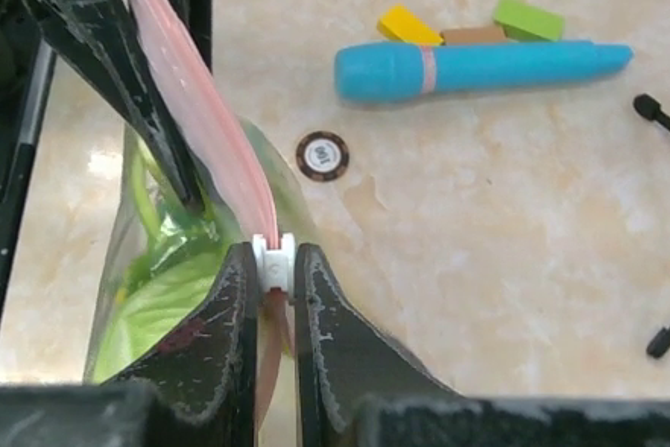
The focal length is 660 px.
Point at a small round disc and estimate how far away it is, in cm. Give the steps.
Location: (321, 155)
Edges: (295, 156), (348, 156)
Size in the image = 348 - 295 = 53 px
True size ≈ 4.0 cm
Distance from the camera = focal length * true size / size in the image = 660 * 4.0 / 53 = 49.8 cm
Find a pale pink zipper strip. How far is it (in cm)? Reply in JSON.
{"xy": [181, 57], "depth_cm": 14.3}
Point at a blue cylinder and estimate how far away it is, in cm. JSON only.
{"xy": [476, 67], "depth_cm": 49.4}
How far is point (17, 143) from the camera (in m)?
0.485
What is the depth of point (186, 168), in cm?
15.6
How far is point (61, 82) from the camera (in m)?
0.509
